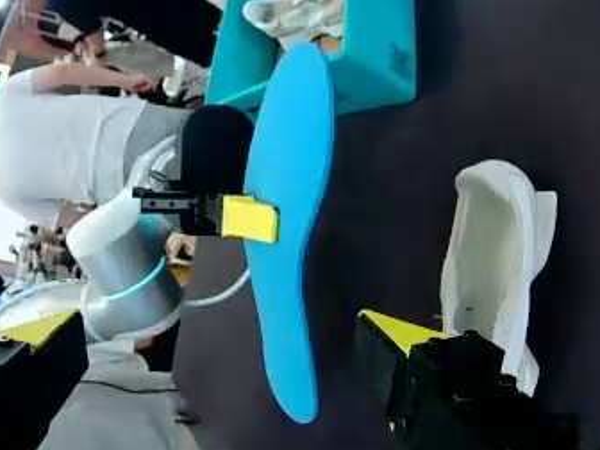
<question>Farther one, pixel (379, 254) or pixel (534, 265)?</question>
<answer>pixel (379, 254)</answer>
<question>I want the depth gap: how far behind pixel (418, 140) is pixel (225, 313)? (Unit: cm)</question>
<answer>roughly 29.3 cm</answer>
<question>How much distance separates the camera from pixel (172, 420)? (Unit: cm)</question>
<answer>roughly 87.9 cm</answer>
